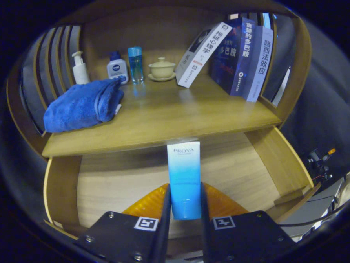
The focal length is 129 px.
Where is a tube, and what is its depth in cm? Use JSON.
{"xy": [184, 178], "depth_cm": 13.5}
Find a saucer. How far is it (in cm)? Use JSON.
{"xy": [163, 79], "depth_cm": 33.4}
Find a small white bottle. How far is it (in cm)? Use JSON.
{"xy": [117, 69], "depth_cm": 28.8}
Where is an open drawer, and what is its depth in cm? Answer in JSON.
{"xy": [121, 178], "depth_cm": 24.8}
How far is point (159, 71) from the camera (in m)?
0.313
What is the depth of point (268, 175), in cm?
27.1
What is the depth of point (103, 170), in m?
0.256
